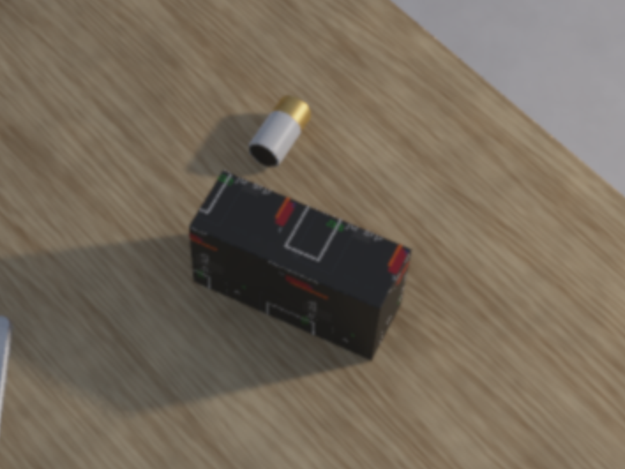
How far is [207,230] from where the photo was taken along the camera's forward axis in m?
1.119

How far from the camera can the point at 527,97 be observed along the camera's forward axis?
7.024 feet

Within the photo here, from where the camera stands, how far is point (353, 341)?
1153 mm

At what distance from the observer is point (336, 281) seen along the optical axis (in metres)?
1.098

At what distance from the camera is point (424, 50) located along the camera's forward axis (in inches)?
52.82

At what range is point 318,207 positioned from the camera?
1247 millimetres

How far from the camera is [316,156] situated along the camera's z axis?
1275 mm

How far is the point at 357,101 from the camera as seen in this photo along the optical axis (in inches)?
51.51
